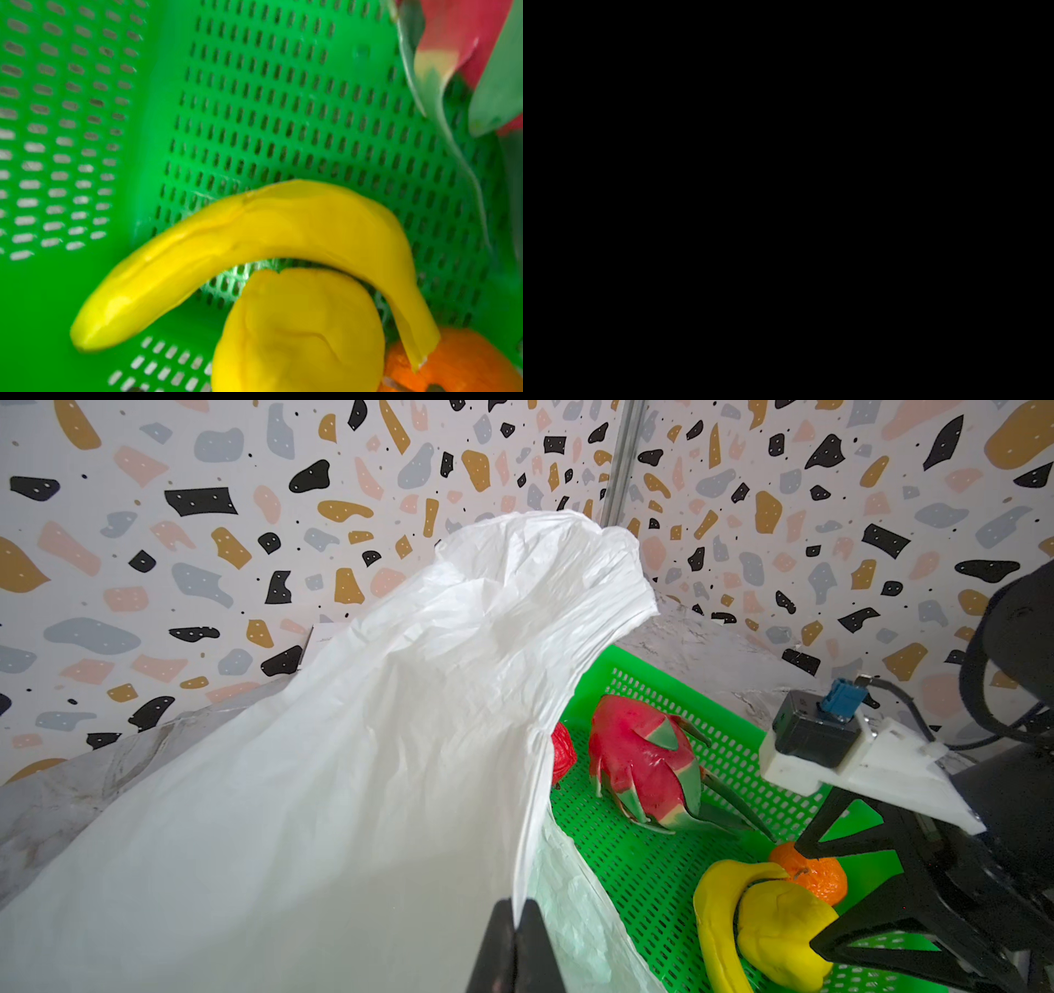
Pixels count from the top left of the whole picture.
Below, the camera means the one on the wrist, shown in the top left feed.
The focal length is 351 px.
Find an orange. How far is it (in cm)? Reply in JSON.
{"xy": [480, 382], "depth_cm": 12.9}
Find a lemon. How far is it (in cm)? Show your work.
Location: (295, 327)
Edge pixels: (217, 343), (379, 384)
Apparent size = sqrt((379 - 217)^2 + (384 - 343)^2) = 167 px
Real size ≈ 6.1 cm
Depth = focal length * real size / apparent size = 351 * 6.1 / 167 = 12.8 cm
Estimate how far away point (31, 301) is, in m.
0.152
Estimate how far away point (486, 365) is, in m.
0.133
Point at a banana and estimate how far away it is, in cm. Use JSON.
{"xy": [279, 219], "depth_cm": 14.5}
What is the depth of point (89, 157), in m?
0.166
